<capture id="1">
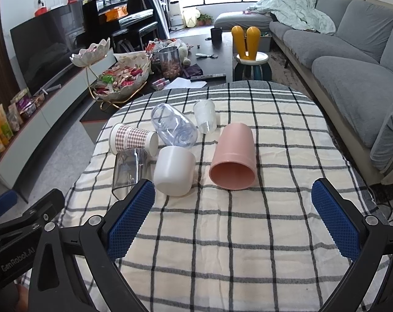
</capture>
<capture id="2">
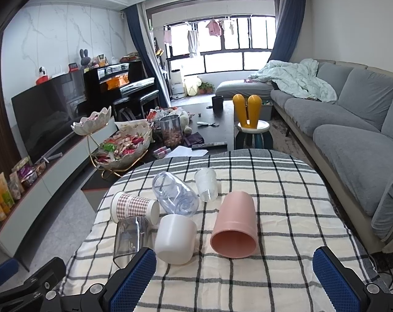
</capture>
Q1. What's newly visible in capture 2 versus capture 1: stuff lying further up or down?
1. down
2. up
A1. 2. up

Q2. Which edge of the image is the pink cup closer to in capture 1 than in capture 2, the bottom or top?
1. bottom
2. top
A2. 2. top

